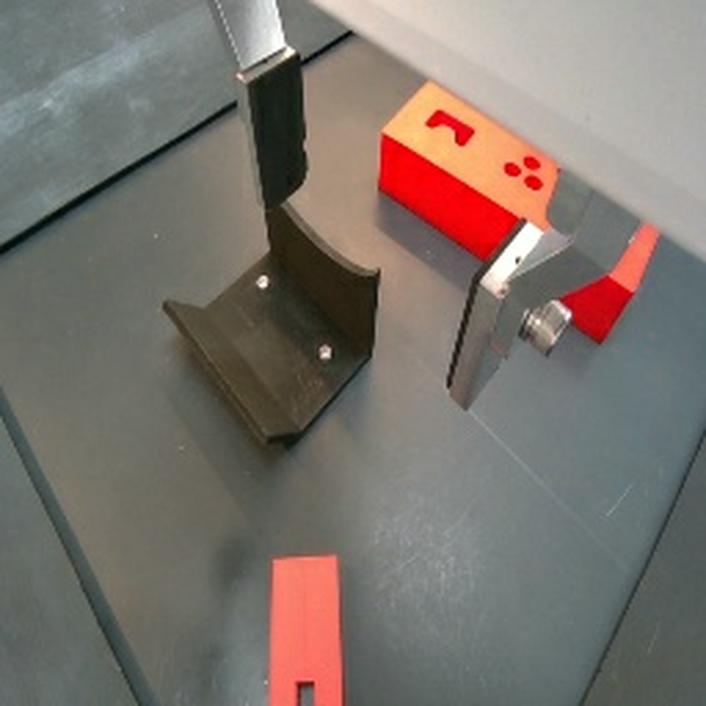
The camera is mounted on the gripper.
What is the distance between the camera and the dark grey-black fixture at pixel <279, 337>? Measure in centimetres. Roughly 34.2 centimeters from the viewpoint.
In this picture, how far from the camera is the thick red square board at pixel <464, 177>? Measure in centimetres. About 36.3 centimeters from the camera.
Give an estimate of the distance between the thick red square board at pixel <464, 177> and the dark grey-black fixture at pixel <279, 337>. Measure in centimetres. About 18.5 centimeters, straight-line.
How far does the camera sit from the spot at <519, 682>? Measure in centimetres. The depth is 24.8 centimeters.
